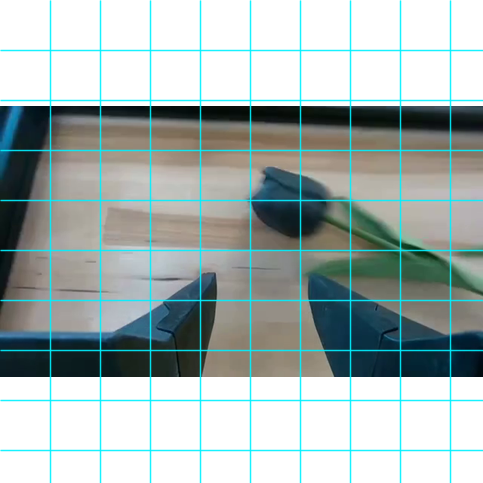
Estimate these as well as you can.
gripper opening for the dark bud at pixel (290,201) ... 1.7 inches
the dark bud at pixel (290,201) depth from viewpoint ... 5.6 inches
